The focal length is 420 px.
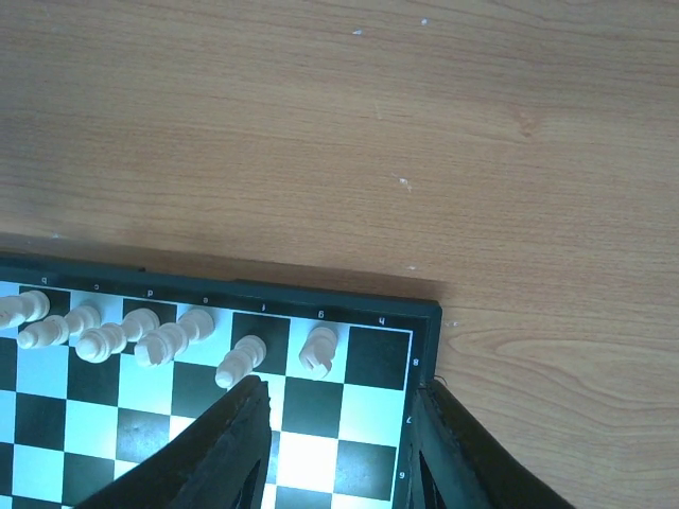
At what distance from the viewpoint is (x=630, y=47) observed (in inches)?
8.27

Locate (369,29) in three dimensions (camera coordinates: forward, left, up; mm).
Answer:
(221, -16, 120)

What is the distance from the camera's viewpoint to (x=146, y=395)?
231mm

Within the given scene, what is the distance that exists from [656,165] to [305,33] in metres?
0.20

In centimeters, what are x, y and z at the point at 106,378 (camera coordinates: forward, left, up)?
(23.3, 13.2, -7.0)

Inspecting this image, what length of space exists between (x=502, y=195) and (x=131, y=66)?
220mm

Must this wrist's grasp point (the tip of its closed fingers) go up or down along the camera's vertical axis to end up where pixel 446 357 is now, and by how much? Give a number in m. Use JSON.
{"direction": "down", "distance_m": 0.024}

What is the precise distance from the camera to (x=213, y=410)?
7.2 centimetres

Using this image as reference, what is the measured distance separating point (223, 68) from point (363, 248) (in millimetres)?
127

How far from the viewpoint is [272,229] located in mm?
234

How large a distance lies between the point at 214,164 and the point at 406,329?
0.458 feet

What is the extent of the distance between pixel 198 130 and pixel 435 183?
0.14 metres

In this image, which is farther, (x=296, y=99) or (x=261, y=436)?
(x=296, y=99)

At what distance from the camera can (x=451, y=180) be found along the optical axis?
223 millimetres

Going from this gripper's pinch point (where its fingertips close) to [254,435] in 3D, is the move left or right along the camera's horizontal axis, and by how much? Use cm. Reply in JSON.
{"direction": "left", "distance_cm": 1.7}

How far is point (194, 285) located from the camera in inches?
8.83

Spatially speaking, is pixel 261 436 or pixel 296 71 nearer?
pixel 261 436

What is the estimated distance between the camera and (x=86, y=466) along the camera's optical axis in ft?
0.78

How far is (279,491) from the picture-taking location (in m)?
0.23

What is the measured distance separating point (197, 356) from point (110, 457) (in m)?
0.08

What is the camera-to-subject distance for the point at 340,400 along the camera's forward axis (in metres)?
0.22

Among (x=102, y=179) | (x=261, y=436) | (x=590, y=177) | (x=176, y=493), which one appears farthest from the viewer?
(x=102, y=179)

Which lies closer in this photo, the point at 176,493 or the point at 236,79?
the point at 176,493

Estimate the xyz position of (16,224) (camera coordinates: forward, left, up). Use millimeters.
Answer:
(249, 196, 18)

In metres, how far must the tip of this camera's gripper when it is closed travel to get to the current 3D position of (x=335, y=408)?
0.14

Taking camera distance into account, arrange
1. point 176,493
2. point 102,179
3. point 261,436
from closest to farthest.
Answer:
1. point 176,493
2. point 261,436
3. point 102,179

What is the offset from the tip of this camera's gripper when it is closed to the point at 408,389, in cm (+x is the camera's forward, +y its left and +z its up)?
(12.3, -3.5, -3.8)
